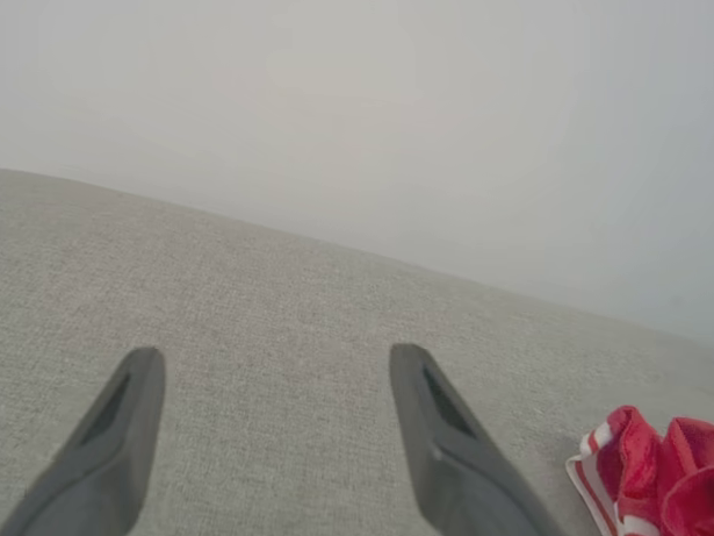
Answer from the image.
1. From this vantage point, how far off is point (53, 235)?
34.5 cm
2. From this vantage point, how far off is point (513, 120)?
60.4 cm
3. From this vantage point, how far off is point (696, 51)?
56.6 cm
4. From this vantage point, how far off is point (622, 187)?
64.5 cm
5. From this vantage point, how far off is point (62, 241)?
33.9 cm
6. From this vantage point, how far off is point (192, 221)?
40.2 cm
